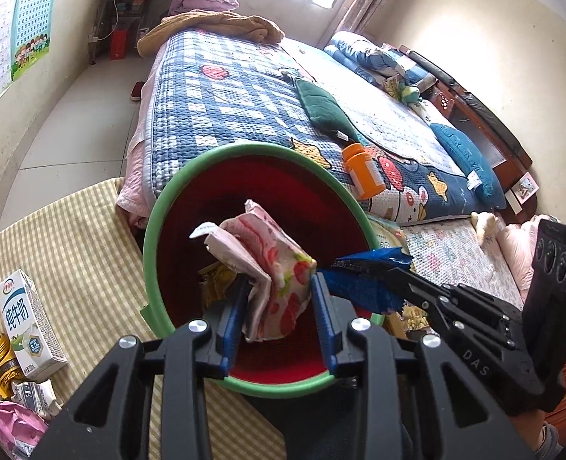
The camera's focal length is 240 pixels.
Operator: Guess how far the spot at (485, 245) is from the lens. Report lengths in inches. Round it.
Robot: 33 in
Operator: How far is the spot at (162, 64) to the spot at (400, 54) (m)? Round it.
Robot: 2.31 m
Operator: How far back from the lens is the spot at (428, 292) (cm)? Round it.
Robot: 14 cm
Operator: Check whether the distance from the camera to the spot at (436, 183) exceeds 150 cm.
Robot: no
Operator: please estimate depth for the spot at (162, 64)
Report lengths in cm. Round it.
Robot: 49 cm
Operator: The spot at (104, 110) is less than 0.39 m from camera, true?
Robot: no
